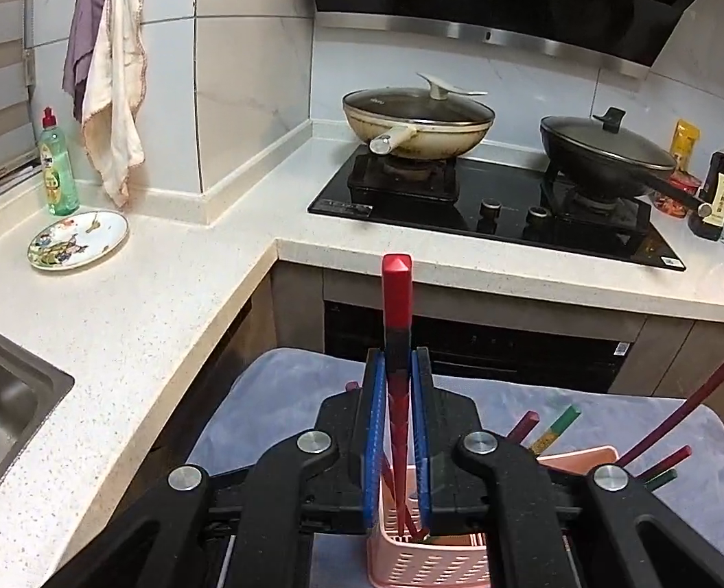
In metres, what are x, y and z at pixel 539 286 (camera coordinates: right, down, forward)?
(0.283, -0.008, 0.636)

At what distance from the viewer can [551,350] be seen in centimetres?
72.5

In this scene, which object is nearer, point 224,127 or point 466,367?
point 224,127

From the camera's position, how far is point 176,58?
1.795 feet

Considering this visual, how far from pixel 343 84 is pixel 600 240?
788mm

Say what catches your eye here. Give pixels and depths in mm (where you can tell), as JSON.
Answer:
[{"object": "painted plate", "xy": [78, 240], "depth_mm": 621}, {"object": "pink perforated utensil basket", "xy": [431, 559], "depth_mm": 247}, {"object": "green soap bottle", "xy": [55, 168], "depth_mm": 658}, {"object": "red chopstick", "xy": [397, 285]}, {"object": "grey-blue cloth", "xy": [273, 394], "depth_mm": 496}, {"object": "white counter", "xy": [135, 312], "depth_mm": 509}]

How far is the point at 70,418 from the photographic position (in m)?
0.360

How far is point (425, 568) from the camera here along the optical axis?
0.866 ft

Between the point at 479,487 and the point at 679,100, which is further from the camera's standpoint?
the point at 679,100

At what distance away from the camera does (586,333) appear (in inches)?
26.98

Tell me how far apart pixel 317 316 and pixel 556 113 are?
0.832 m

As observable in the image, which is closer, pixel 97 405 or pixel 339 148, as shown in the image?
pixel 97 405

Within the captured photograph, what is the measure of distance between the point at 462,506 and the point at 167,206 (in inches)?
29.79

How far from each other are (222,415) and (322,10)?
96.6cm

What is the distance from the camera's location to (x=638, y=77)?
82.1 cm

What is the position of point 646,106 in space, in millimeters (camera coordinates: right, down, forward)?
(792, -510, 896)

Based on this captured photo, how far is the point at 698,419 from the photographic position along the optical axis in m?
0.451

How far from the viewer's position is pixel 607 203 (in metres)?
0.807
